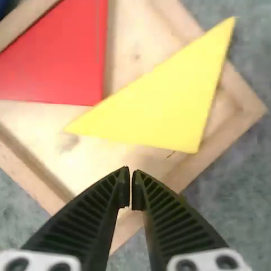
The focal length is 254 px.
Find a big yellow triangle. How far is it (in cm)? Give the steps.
Pixel: (164, 108)
Endpoints: (148, 72), (198, 148)
Size in the image = sqrt((198 - 148)**2 + (148 - 72)**2) = 91 px
True size ~ 5.1 cm
Distance = focal length * true size / size in the image = 254 * 5.1 / 91 = 14.2 cm
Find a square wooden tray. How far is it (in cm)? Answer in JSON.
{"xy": [26, 170], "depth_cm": 13.6}
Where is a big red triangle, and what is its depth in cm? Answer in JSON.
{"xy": [54, 56], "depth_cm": 13.9}
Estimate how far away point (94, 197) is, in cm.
10.4
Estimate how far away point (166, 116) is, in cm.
14.3
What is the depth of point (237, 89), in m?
0.141
